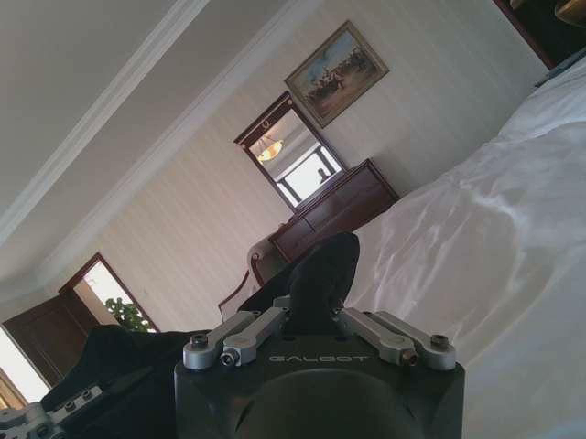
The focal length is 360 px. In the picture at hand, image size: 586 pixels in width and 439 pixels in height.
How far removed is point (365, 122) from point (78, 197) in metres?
2.969

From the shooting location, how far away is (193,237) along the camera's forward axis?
4047mm

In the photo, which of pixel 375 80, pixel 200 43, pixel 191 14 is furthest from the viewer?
pixel 375 80

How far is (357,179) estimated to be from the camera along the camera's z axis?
9.904 ft

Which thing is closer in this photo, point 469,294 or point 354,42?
point 469,294

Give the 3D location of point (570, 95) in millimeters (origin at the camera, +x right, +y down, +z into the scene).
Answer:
(633, -285, 796)

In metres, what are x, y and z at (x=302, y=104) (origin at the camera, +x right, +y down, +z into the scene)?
(0.139, -1.145, 3.475)

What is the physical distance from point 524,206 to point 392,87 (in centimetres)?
298.6

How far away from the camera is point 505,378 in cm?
31.2

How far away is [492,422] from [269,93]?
11.754ft

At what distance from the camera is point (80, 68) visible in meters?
2.453

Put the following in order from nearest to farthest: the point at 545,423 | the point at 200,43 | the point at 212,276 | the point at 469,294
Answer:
the point at 545,423 → the point at 469,294 → the point at 200,43 → the point at 212,276

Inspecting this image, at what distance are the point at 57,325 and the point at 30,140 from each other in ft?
8.431

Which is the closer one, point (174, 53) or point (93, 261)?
point (174, 53)

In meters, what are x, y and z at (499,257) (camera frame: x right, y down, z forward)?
(0.300, 0.050, 0.507)

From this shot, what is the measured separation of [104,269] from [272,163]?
2578mm

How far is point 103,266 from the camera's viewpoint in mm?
4442

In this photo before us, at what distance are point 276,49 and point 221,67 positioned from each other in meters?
0.556

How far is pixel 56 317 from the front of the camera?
14.192 ft

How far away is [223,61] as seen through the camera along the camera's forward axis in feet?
11.132

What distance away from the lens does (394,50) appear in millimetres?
3187

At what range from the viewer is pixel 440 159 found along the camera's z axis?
3258mm

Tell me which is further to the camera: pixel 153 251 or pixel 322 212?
pixel 153 251
